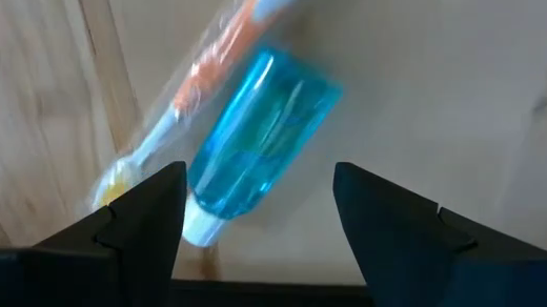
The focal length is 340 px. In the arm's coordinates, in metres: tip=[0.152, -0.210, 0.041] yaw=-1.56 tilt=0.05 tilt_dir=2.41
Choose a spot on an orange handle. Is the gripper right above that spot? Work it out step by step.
Orange handle: at (225, 65)
Going straight down, the gripper lands at: (254, 137)
Error right in the picture: about -0.012 m
Error up in the picture: about 0.027 m
Picture right, in the arm's axes = (cos(yaw), sin(yaw)) = (cos(-1.56), sin(-1.56)) = (0.011, -1.000)
Picture up, in the arm's axes = (-sin(yaw), cos(yaw)) = (1.000, 0.011)
Move = error right * picture right + error up * picture up = -0.012 * (0.011, -1.000) + 0.027 * (1.000, 0.011) = (0.027, 0.012) m
Target = tip + move = (0.152, -0.210) + (0.027, 0.012) = (0.179, -0.198) m
Length of the move = sqrt(0.027^2 + 0.012^2) = 0.030 m
Lined up (within 0.02 m)? 0.030 >= 0.02, so no
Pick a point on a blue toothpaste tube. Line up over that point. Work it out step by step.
Blue toothpaste tube: at (256, 143)
Going straight down, the gripper lands at: (254, 137)
Error right in the picture: about 0.001 m
Error up in the picture: about -0.003 m
Picture right, in the arm's axes = (cos(yaw), sin(yaw)) = (cos(-1.56), sin(-1.56)) = (0.011, -1.000)
Picture up, in the arm's axes = (-sin(yaw), cos(yaw)) = (1.000, 0.011)
Move = error right * picture right + error up * picture up = 0.001 * (0.011, -1.000) + (-0.003) * (1.000, 0.011) = (-0.003, -0.001) m
Target = tip + move = (0.152, -0.210) + (-0.003, -0.001) = (0.149, -0.211) m
Length of the move = sqrt((-0.003)^2 + (-0.001)^2) = 0.003 m
Lined up to begin with (within 0.02 m)? 0.003 < 0.02, so yes
